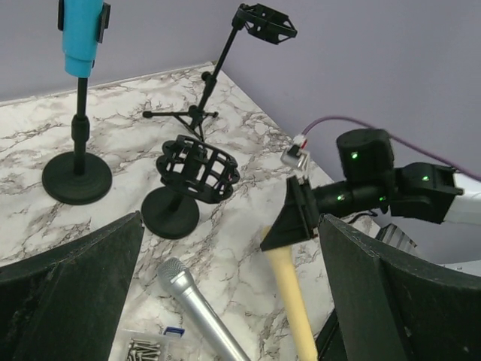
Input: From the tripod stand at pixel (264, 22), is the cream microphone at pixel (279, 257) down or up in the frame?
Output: down
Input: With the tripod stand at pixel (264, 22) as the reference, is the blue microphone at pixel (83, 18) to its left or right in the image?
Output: left
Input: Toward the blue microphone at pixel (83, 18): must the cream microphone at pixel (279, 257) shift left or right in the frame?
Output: left
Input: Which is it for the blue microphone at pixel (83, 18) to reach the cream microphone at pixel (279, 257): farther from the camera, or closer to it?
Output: farther
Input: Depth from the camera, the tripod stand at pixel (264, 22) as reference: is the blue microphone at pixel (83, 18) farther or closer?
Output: closer
